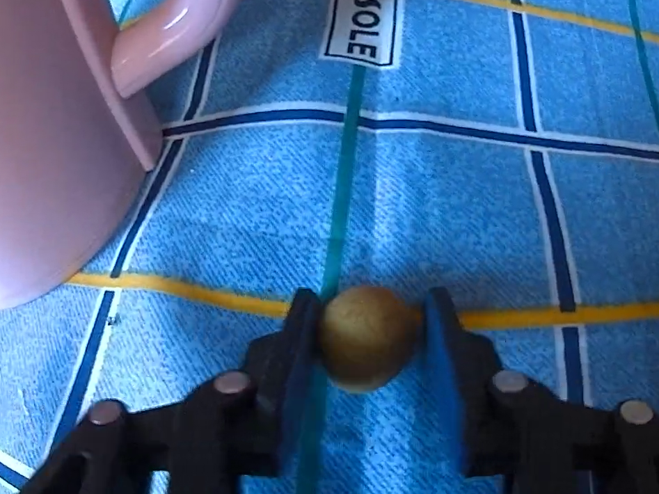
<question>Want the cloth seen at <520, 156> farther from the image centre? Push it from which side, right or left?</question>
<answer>Left.</answer>
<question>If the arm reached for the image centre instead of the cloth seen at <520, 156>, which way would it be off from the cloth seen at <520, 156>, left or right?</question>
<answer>Left.</answer>
